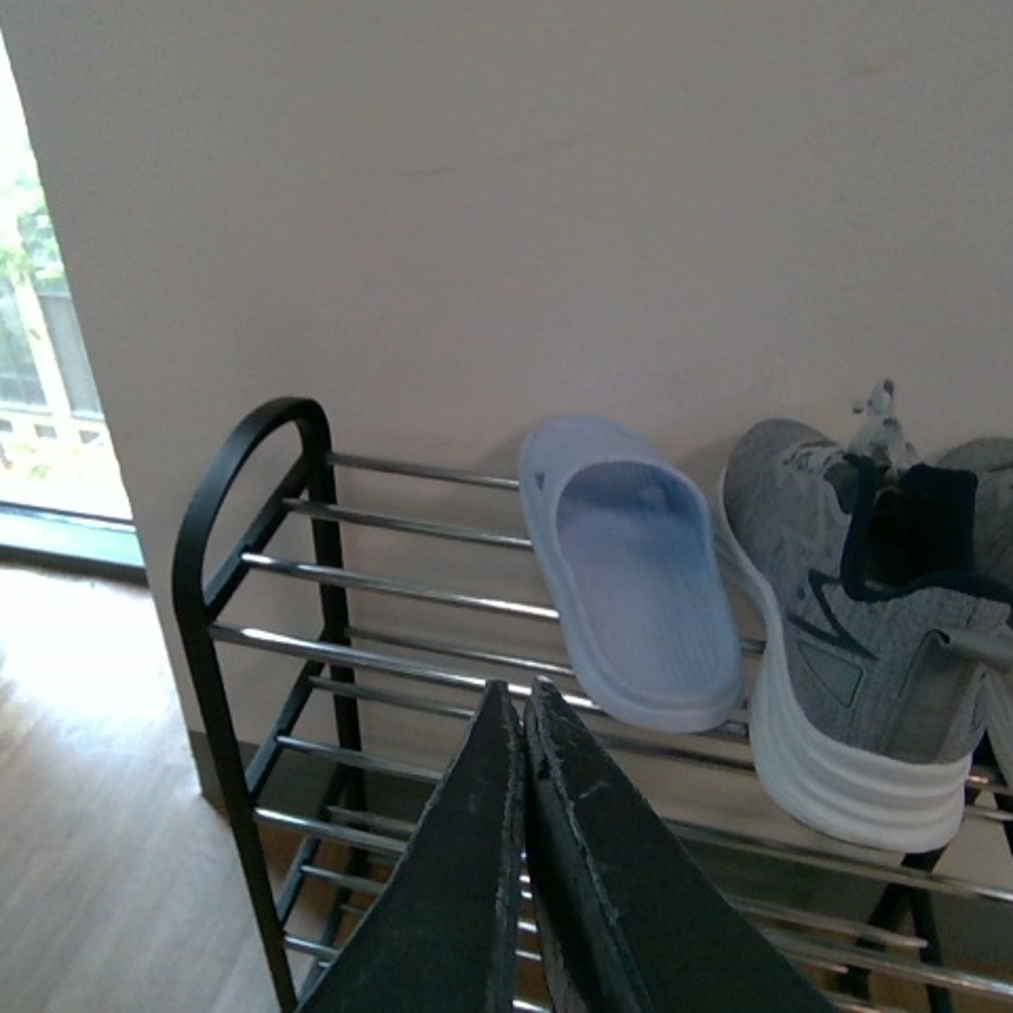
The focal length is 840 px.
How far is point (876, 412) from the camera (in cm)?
38.6
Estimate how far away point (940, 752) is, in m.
0.287
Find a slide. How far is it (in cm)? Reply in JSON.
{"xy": [632, 558], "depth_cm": 44.0}
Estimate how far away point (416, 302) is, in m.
0.514
